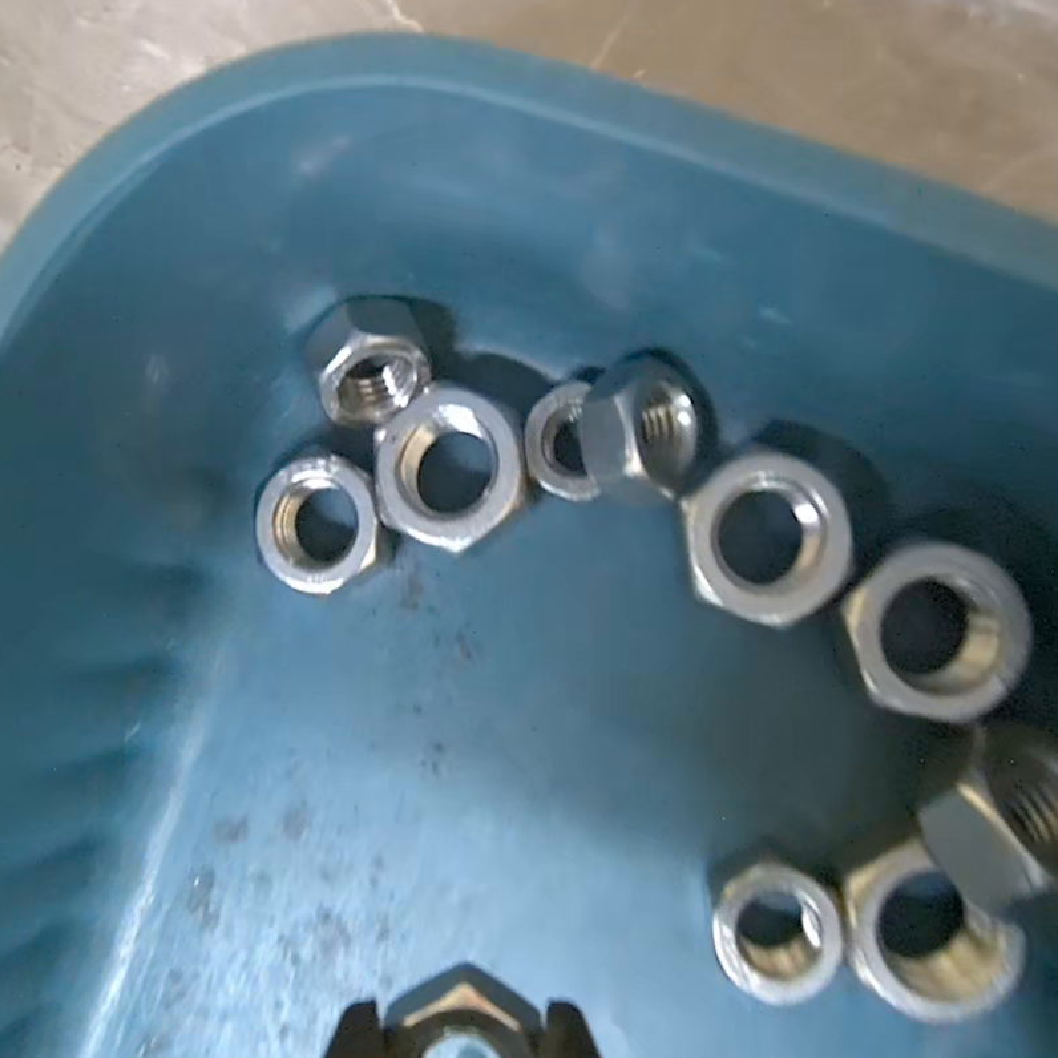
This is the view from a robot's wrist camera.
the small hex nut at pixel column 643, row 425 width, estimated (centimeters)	1.9
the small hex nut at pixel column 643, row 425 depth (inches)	5.5
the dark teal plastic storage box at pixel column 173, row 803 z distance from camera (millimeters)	169
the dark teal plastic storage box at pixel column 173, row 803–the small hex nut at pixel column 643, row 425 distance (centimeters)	10.7
